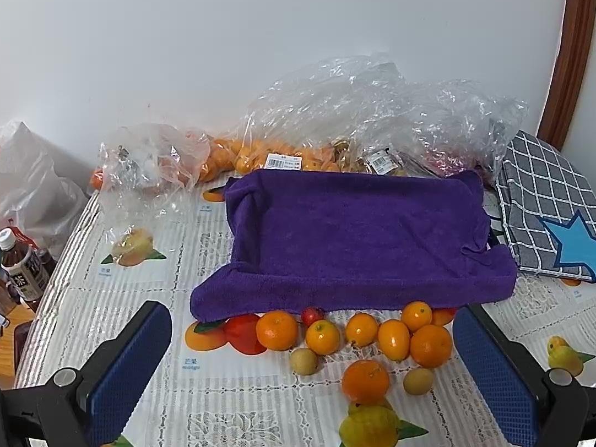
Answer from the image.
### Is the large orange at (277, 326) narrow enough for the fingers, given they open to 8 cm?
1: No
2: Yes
2

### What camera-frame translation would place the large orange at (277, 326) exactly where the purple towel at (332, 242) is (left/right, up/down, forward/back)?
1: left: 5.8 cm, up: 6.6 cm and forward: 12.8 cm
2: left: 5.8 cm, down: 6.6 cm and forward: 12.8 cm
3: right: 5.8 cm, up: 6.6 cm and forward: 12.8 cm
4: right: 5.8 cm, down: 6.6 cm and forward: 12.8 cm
3

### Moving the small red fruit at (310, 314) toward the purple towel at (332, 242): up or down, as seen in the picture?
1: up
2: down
1

